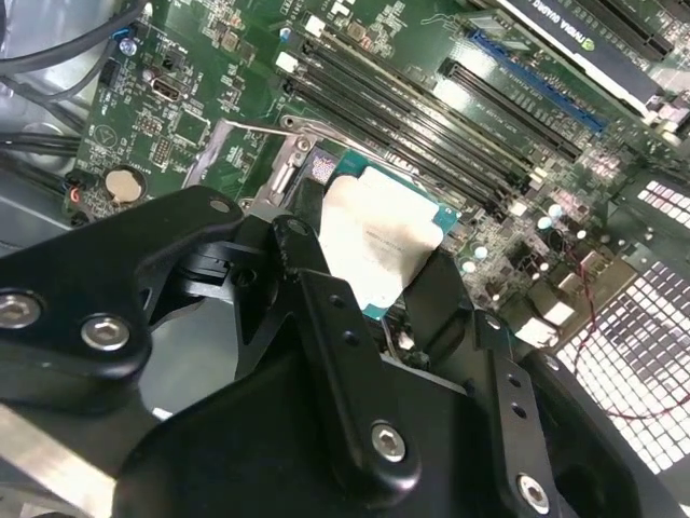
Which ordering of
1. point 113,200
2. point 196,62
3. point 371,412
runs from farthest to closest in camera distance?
1. point 113,200
2. point 196,62
3. point 371,412

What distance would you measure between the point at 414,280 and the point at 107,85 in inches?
7.54

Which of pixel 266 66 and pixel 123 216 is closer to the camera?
pixel 123 216

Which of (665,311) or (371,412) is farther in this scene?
(665,311)

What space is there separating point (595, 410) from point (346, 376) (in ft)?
0.23

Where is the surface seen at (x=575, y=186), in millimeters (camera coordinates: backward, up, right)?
(-256, 43, 140)

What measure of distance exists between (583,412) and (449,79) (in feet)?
0.60

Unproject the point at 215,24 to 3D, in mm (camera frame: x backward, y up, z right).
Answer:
(-212, 116, -64)

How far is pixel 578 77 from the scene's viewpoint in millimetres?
158

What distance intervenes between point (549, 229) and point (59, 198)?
31.1 cm

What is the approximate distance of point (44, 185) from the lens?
266mm

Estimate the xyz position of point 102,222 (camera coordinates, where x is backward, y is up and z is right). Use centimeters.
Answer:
(-8.0, 0.6, -4.6)

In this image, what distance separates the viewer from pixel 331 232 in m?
0.14

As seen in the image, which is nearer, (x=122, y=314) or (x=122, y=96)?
(x=122, y=314)

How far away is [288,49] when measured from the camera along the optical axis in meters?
0.20

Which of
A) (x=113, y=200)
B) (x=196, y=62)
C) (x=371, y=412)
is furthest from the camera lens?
(x=113, y=200)

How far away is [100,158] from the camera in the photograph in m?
0.24

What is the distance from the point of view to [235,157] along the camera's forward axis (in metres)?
0.24

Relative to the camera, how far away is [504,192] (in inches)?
9.82

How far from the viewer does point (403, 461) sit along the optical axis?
0.199 feet

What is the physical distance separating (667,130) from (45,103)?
314 millimetres

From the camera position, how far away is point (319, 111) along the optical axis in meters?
0.23

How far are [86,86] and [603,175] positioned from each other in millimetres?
304
